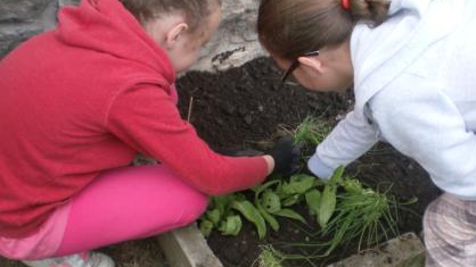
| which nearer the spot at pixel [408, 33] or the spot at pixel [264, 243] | The spot at pixel [408, 33] |
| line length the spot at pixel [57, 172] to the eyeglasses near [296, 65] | 0.58 metres |
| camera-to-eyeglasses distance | 1.86 metres |
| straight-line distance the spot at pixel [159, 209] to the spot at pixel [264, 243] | 0.30 metres |
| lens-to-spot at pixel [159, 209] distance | 1.99 metres |
